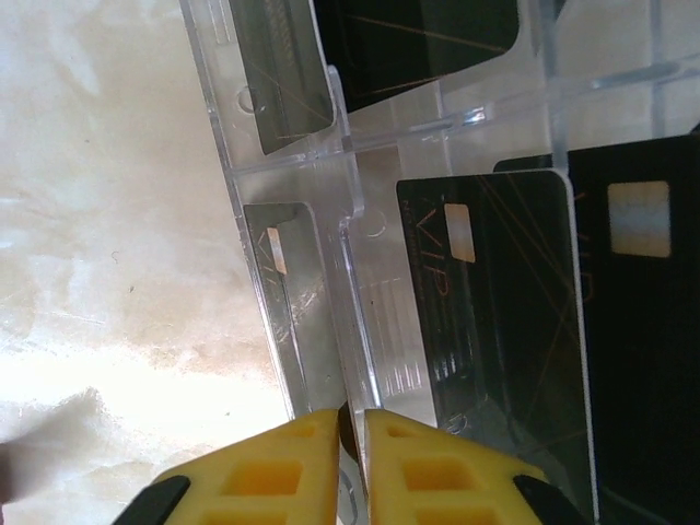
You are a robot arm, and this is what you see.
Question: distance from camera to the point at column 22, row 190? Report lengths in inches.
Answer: 4.7 inches.

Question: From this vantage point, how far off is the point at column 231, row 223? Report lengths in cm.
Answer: 12.6 centimetres.

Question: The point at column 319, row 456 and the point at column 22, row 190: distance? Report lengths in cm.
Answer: 11.2 centimetres.

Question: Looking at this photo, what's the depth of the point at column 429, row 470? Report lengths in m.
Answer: 0.072 metres.

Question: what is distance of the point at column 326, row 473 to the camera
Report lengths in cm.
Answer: 6.6 centimetres.

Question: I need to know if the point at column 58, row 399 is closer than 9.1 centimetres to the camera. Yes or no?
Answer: No.

